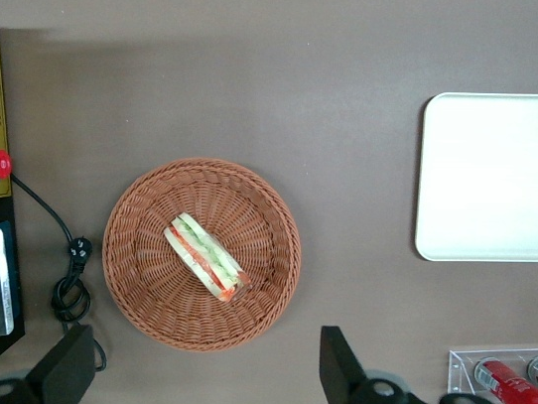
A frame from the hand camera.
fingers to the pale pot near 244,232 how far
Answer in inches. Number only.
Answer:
Not in view
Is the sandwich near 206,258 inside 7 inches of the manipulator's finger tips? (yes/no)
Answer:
No
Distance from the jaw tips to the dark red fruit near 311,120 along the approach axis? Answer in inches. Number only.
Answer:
No dark red fruit in this image
